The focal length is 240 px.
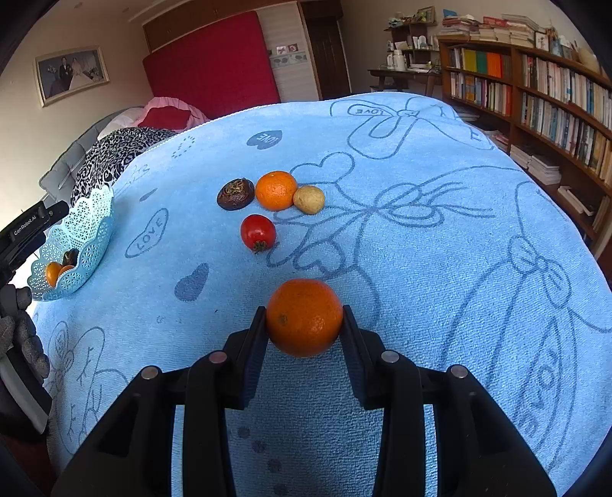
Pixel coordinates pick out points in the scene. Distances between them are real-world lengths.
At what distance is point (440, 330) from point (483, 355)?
0.033 meters

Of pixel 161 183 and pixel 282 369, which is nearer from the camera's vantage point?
pixel 282 369

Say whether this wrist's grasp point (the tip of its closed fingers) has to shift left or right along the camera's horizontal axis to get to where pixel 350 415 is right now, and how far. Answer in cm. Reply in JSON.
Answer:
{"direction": "right", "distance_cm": 2.2}

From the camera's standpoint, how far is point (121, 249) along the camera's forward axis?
0.773 ft

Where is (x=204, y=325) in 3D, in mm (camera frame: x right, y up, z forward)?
(-68, -50, 146)

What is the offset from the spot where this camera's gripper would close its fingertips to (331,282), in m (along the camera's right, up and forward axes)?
(0.017, 0.017, 0.022)

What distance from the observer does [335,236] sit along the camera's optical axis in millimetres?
178

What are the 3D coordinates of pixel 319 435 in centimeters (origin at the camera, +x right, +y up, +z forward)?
(0.7, -9.0, 8.9)

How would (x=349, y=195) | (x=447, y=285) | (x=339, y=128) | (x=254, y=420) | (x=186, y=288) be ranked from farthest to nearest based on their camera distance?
(x=339, y=128), (x=349, y=195), (x=186, y=288), (x=447, y=285), (x=254, y=420)

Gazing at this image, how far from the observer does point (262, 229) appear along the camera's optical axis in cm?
17.1

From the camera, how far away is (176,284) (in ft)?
0.581

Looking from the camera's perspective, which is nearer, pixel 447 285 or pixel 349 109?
pixel 447 285

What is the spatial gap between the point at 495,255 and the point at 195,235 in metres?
0.266

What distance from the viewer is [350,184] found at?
0.718 ft

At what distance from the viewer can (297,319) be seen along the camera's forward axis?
0.100 metres

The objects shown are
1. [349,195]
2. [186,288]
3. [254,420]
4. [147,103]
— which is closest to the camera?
[254,420]

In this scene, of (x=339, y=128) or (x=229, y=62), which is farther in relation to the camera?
(x=229, y=62)

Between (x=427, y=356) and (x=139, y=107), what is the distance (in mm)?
3024

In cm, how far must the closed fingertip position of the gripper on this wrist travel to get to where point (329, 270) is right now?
4.1

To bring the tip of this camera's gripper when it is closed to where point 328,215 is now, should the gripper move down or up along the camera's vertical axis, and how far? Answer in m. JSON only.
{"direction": "up", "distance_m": 0.068}

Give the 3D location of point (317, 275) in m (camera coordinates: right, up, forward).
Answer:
(0.009, -0.016, 0.157)

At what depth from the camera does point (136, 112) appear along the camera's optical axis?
5.216 ft

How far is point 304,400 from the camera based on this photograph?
104 mm

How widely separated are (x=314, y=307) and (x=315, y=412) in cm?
5.6

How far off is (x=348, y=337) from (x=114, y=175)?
4.401 ft

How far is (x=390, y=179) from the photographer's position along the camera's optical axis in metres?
0.216

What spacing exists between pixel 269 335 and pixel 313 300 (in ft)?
0.091
